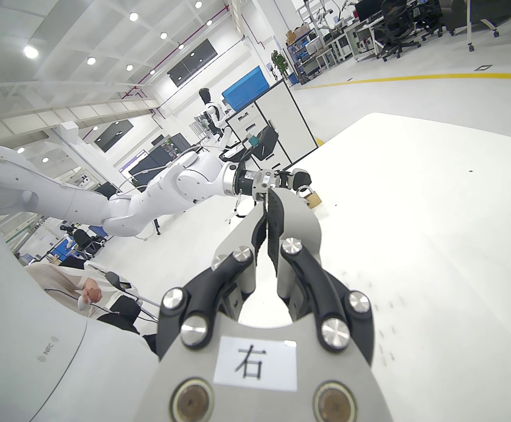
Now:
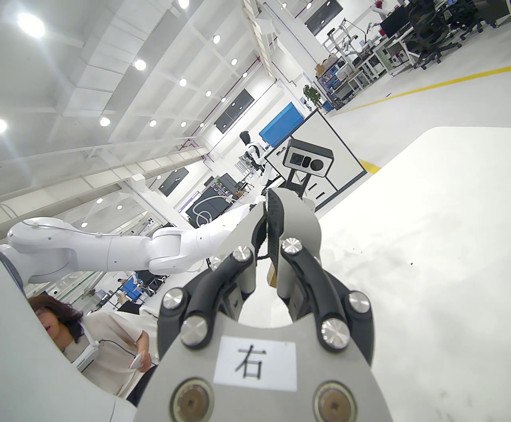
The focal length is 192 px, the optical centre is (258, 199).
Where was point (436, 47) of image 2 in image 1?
[399, 42]
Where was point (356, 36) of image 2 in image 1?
[331, 11]
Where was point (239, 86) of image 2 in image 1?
[201, 34]
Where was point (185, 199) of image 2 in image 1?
[128, 157]
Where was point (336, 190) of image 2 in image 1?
[290, 162]
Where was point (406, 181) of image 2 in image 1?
[345, 153]
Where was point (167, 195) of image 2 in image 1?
[105, 150]
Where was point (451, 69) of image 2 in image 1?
[407, 66]
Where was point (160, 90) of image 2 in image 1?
[106, 20]
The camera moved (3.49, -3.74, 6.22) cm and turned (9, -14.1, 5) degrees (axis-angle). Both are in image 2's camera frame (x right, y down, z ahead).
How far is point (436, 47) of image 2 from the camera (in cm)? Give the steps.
Match in image 1: (399, 42)
Lens distortion: too large to triangulate
Depth by eye ≈ 321.8 cm
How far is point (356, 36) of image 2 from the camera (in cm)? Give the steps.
Match in image 1: (331, 11)
Lens distortion: too large to triangulate
Depth by eye ≈ 504.5 cm
